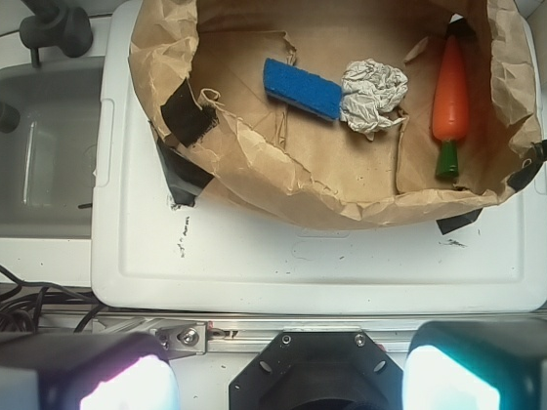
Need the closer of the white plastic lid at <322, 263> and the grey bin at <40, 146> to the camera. The white plastic lid.
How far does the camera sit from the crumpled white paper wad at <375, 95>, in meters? 0.255 m.
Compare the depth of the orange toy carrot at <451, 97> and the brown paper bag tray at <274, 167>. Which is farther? The orange toy carrot.
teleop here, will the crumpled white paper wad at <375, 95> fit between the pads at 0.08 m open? Yes.
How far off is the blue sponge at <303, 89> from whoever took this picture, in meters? 0.265 m.
